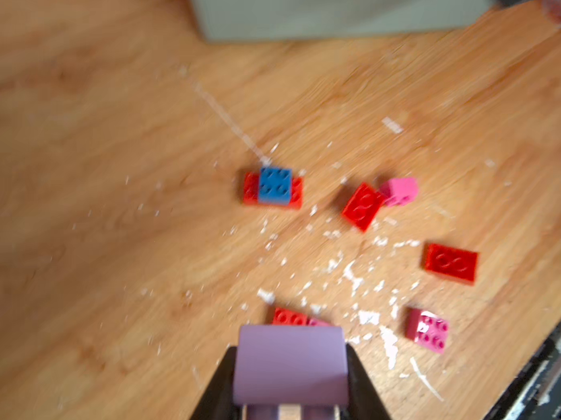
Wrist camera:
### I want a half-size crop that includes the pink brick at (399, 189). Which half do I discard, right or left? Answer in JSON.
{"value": "left"}

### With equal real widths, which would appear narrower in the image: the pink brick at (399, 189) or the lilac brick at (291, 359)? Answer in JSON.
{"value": "the pink brick"}

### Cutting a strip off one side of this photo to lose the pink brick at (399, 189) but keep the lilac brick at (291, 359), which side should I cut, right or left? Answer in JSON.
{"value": "right"}

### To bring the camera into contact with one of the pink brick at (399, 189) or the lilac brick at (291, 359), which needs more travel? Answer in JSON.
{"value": "the pink brick"}

